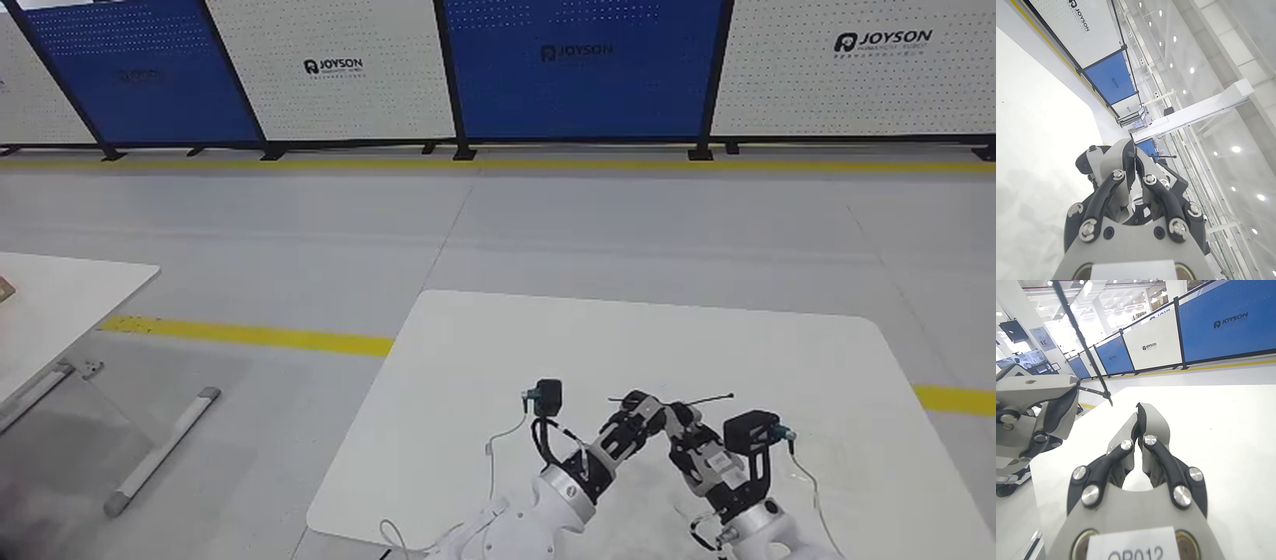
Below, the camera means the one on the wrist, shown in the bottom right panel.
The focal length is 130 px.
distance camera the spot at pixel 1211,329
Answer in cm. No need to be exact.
168 cm

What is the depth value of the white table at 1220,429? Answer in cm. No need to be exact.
27 cm

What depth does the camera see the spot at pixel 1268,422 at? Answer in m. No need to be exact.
0.24 m

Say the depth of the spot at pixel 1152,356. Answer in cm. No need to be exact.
260 cm

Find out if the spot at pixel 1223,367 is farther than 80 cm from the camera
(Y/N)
Y

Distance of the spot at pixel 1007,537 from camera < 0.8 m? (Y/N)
N

